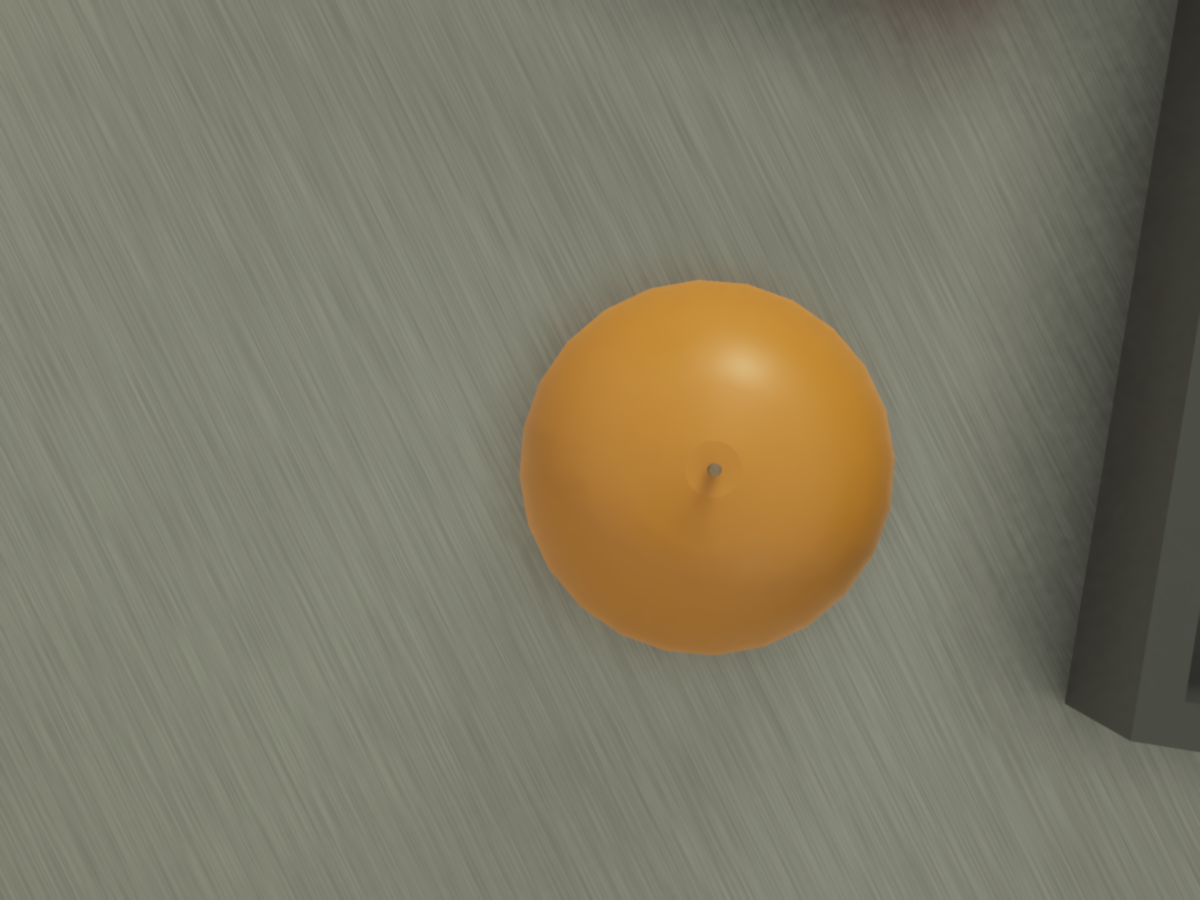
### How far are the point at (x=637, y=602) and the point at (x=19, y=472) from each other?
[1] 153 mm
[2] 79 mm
1

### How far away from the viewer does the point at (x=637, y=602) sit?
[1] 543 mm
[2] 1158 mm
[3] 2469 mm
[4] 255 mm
1

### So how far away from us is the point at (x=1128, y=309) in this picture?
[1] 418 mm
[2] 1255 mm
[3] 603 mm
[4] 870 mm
3

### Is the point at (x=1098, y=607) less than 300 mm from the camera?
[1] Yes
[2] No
2

